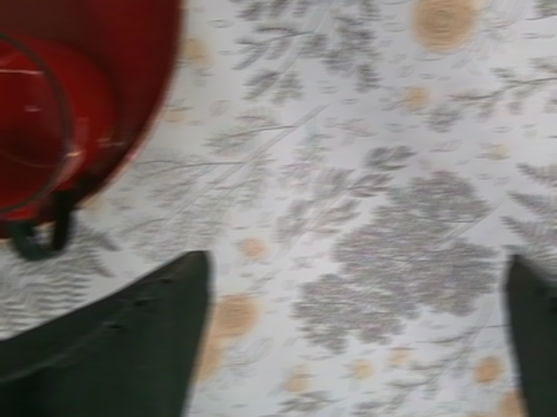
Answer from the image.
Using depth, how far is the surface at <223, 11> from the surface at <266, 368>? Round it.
A straight line from the surface at <223, 11> to the surface at <266, 368> would be 0.24m long.
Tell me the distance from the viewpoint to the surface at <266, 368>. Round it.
Relative to the camera, the surface at <266, 368> sits at a depth of 0.41m.
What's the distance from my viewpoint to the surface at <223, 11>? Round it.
As far as I can tell, the surface at <223, 11> is 0.36m from the camera.
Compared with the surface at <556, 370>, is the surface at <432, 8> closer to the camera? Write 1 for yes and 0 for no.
0
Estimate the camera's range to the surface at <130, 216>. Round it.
The z-distance from the camera to the surface at <130, 216> is 0.39m.
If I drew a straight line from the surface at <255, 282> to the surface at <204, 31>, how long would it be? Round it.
The surface at <255, 282> and the surface at <204, 31> sit about 0.17m from each other.
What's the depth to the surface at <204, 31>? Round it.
As far as I can tell, the surface at <204, 31> is 0.36m from the camera.
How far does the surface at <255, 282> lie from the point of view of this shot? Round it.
From the lens, the surface at <255, 282> is about 0.40m away.
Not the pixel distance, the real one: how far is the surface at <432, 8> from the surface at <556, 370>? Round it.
The straight-line distance between the surface at <432, 8> and the surface at <556, 370> is 0.30m.
